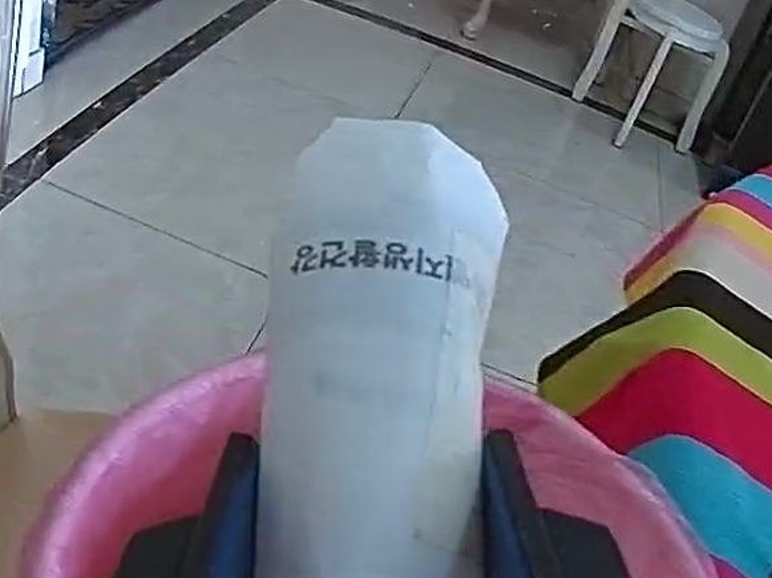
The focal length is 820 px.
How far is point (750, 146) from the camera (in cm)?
255.6
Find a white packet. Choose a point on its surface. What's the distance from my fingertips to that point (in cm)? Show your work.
Where the fingertips would meet: at (370, 472), depth ≈ 13.1 cm
White packet: at (392, 231), depth ≈ 12.9 cm
Ahead = object depth - fingertip depth = 12.9 - 13.1 = -0.2 cm
Right of the fingertips ≈ 0.4 cm
Down from the fingertips ≈ -3.9 cm
Distance = √(ahead² + right² + down²) = √((-0.2)² + 0.4² + (-3.9)²) = 3.9 cm
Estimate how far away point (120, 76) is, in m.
2.058
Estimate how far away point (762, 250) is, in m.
0.575
